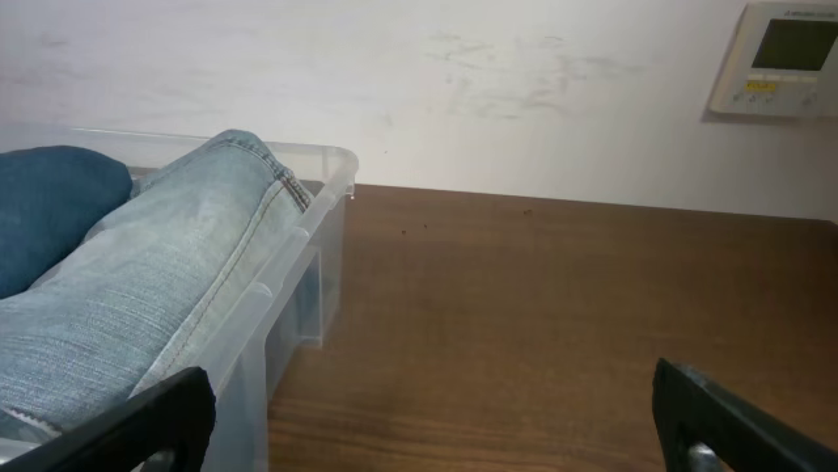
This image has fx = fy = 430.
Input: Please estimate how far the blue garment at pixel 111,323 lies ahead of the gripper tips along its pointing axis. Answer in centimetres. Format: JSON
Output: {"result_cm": 7.7}
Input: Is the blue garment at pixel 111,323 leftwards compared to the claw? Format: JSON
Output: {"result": true}
